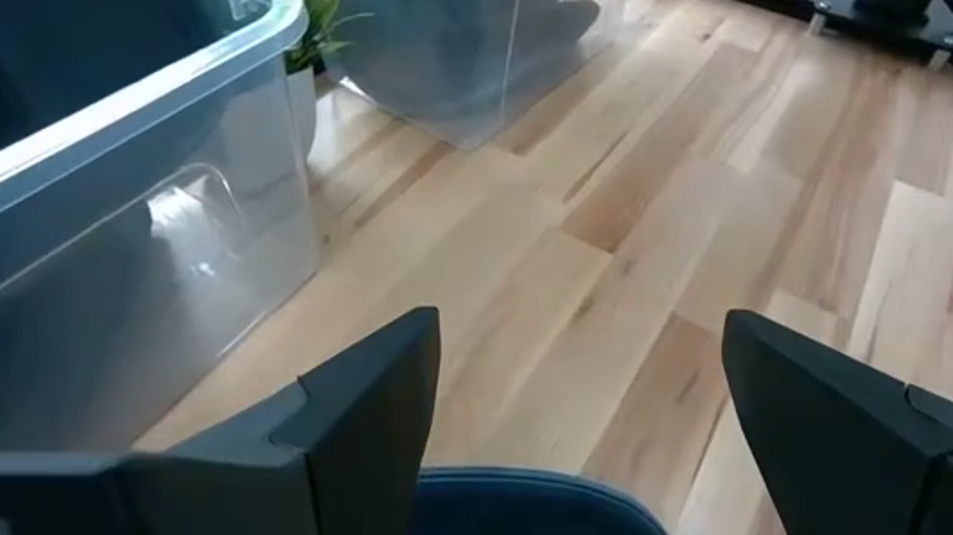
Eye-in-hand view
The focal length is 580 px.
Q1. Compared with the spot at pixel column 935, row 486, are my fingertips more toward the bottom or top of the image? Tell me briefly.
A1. The fingertips are nearer the top of the image than the spot at pixel column 935, row 486.

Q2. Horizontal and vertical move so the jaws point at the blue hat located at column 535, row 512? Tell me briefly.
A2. The offset is 11mm left and 102mm down.

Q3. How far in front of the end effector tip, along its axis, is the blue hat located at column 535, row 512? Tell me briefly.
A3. 59mm.

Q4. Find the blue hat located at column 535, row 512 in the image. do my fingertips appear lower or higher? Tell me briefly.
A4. In the image, the fingertips appear higher than the blue hat located at column 535, row 512.

